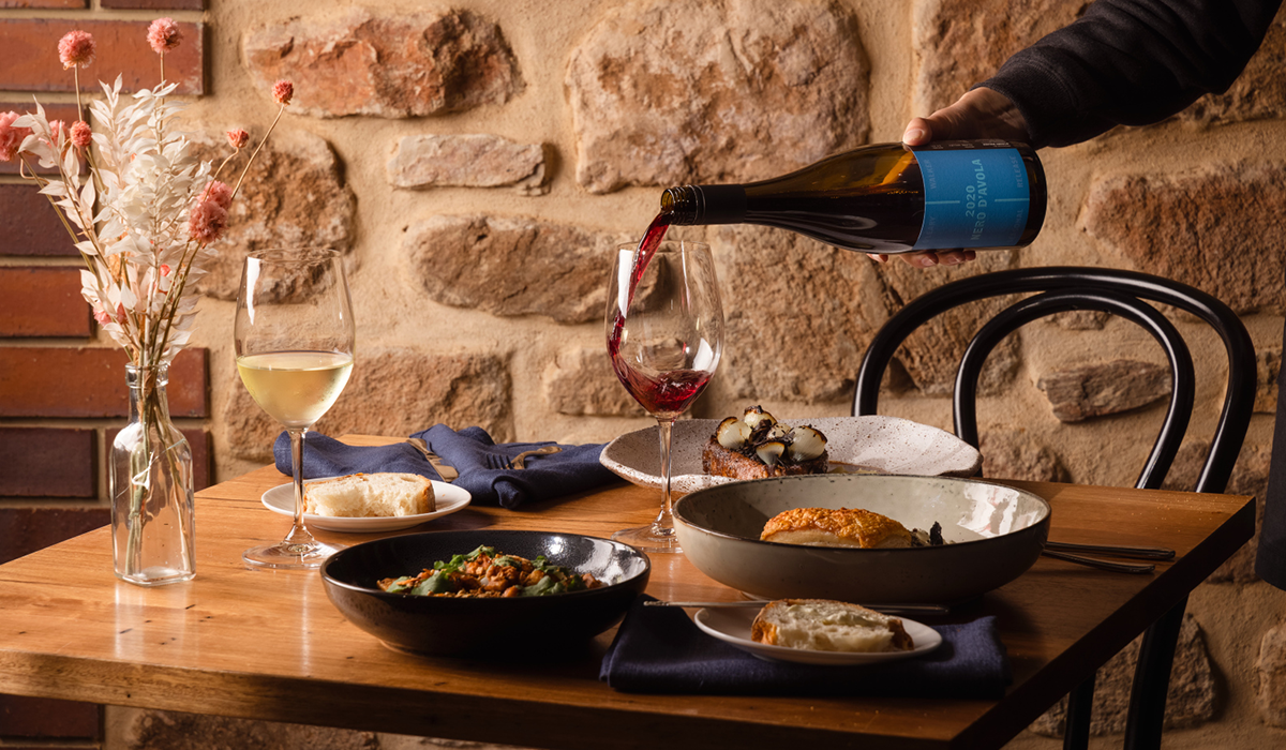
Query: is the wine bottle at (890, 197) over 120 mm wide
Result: No
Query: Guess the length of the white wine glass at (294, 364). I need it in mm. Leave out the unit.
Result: 215
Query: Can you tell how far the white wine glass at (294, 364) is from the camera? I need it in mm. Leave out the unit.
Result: 1210
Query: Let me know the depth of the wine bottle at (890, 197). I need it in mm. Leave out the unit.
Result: 1512
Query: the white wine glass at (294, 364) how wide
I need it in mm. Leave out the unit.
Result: 76
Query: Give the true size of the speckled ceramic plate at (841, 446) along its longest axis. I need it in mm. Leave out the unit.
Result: 311
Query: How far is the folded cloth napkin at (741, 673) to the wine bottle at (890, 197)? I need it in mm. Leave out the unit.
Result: 647
